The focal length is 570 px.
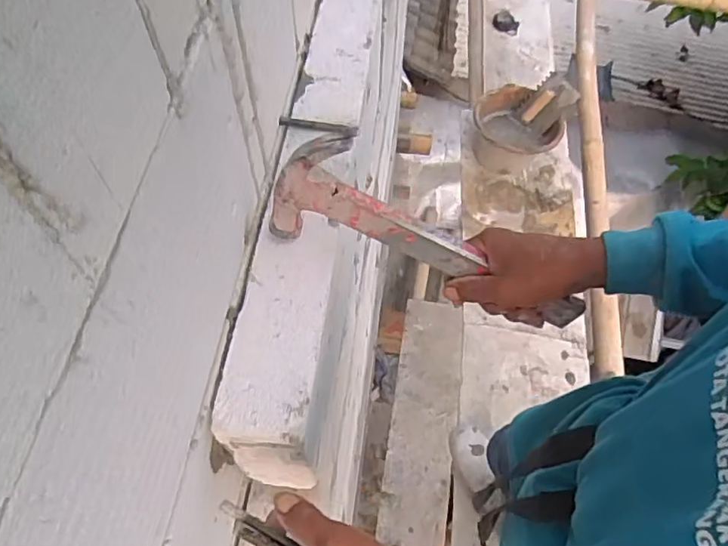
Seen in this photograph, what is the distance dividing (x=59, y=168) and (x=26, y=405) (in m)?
0.093

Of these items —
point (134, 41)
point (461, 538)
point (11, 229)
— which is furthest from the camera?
point (461, 538)

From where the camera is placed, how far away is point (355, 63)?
2.086 feet

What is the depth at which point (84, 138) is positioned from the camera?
230mm

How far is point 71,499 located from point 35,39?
195 millimetres

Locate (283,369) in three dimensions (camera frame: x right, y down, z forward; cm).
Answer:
(-6.5, 7.8, 45.5)

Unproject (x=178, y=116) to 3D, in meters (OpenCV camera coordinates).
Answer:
(-0.107, -0.090, 0.322)

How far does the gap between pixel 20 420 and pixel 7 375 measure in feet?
0.073

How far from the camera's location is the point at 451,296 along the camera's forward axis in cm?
50.2

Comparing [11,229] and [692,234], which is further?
[692,234]

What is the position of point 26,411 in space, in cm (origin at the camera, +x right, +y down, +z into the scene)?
(-13.0, 5.3, 21.3)

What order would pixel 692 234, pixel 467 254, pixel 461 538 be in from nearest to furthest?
pixel 692 234 < pixel 467 254 < pixel 461 538

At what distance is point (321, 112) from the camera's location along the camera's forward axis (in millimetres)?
592

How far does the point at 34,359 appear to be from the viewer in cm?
21.5

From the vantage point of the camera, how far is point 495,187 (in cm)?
158.4

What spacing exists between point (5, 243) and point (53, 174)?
35mm

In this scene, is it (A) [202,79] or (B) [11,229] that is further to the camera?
(A) [202,79]

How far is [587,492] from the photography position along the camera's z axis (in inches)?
15.29

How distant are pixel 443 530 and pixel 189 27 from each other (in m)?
2.781

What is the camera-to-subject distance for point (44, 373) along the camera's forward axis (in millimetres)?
222

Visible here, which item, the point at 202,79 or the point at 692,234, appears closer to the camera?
the point at 202,79

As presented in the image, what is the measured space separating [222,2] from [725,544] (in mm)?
397

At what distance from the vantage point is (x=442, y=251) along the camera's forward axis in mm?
478
